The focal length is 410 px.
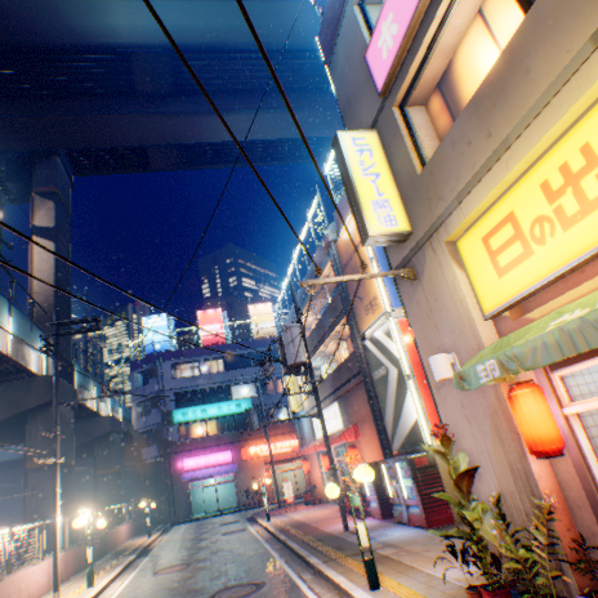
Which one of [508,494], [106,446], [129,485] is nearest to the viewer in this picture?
[508,494]

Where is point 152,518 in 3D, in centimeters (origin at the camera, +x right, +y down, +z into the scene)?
(-1352, 2021, 3618)

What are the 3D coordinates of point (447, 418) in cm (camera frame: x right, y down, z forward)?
(262, 214, 751)

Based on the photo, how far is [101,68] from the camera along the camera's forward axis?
23765 mm

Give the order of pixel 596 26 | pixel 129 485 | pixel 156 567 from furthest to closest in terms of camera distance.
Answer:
pixel 129 485
pixel 156 567
pixel 596 26

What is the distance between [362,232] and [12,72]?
25492 mm

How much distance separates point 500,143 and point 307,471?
25.7 meters

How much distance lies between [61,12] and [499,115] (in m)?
22.5

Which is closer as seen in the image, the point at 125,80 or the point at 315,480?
the point at 125,80

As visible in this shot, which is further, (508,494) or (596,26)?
(508,494)

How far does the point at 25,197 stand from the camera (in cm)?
2780

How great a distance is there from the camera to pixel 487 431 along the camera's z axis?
653 centimetres

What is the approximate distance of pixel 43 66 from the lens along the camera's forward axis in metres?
22.8

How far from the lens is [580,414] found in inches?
229

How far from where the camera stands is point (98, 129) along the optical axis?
2557 cm

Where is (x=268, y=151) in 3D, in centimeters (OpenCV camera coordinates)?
(-259, -1178, 3348)

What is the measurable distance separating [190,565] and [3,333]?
12.5 m

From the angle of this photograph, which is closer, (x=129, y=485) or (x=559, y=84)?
(x=559, y=84)

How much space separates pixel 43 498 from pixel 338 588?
681 inches

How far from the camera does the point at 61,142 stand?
1013 inches

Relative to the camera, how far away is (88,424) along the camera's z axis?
106 feet

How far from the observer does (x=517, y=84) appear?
17.6 feet

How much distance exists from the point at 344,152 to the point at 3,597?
14.1 m
